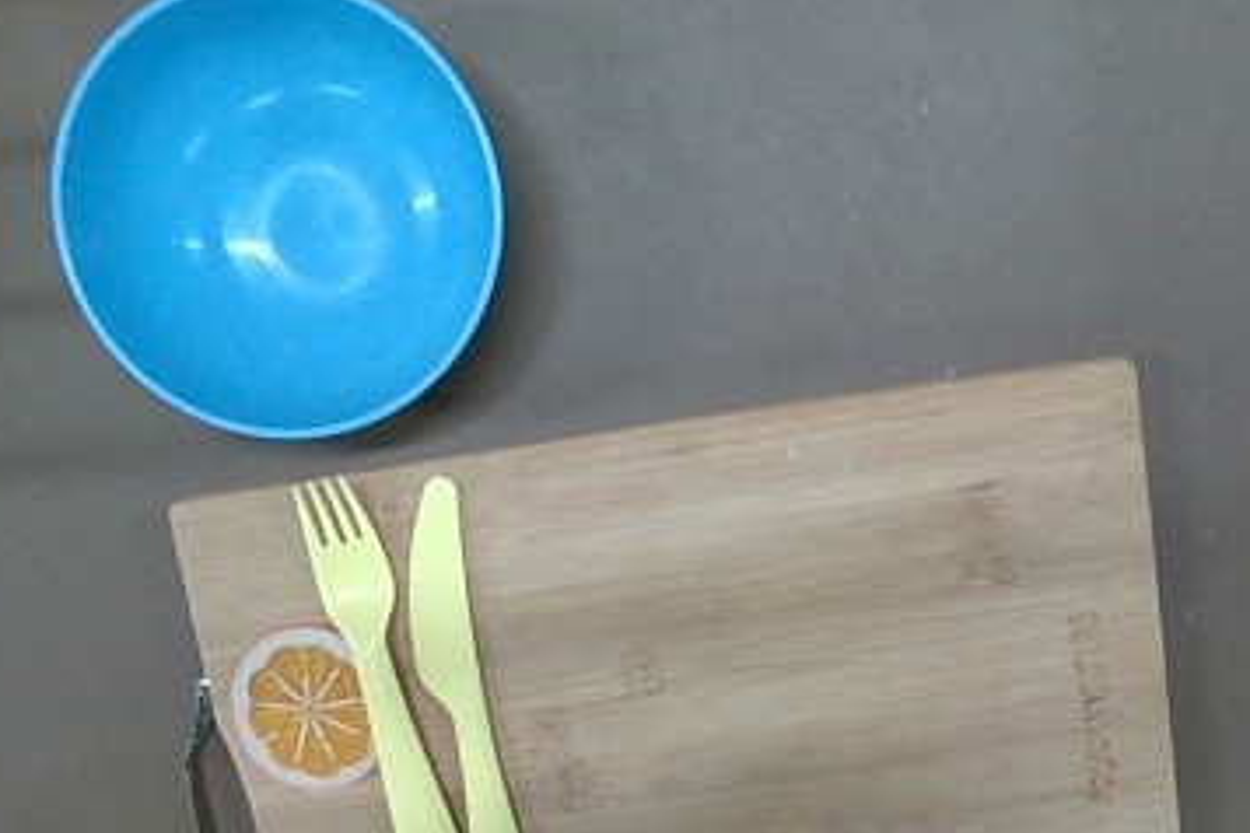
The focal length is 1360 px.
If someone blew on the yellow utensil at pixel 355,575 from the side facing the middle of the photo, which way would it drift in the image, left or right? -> left
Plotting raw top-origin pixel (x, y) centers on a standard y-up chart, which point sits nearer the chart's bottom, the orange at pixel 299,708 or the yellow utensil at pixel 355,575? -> the yellow utensil
